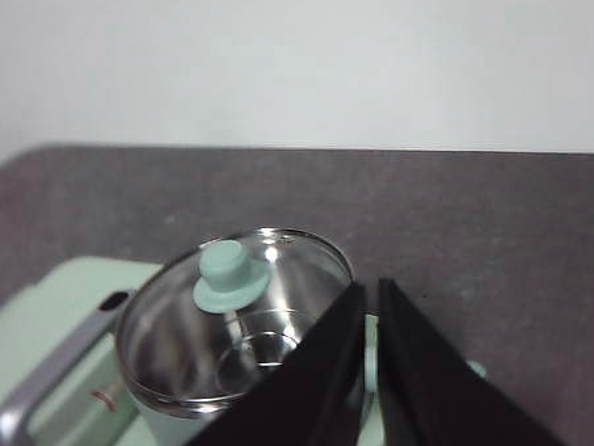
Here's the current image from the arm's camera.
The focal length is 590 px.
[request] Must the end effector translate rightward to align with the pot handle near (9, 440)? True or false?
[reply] False
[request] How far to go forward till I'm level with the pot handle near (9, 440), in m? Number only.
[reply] 0.168
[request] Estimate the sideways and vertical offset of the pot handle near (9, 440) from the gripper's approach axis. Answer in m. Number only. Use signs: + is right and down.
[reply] (-0.217, 0.215)
